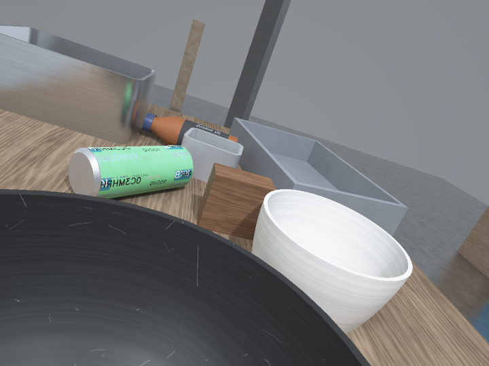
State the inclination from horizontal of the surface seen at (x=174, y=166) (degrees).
59
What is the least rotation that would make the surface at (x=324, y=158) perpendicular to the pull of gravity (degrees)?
90
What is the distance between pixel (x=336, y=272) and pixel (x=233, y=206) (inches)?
5.7
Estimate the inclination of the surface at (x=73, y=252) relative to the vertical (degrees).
13
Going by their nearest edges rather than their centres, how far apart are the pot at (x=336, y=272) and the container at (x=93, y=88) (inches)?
10.5
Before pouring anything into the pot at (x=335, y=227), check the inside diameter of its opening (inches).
5.3
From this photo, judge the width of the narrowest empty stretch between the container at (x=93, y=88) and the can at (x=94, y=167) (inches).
3.9
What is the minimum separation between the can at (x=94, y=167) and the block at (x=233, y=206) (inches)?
1.5
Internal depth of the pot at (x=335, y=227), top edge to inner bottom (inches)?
2.6
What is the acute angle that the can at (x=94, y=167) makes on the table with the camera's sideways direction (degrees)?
53
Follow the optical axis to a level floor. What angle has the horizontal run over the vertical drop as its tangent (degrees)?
69
